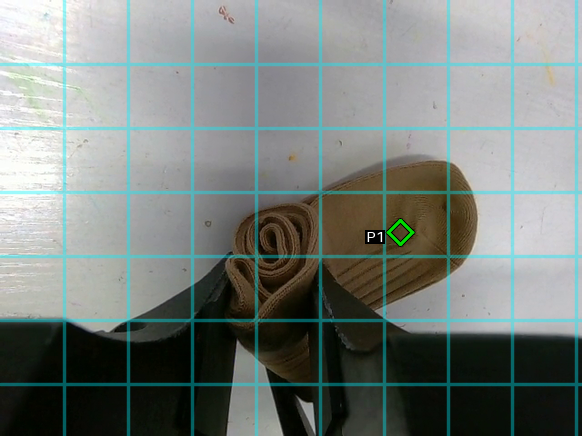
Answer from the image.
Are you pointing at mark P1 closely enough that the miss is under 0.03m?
no
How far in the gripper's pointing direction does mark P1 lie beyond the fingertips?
That'd be 0.024m.
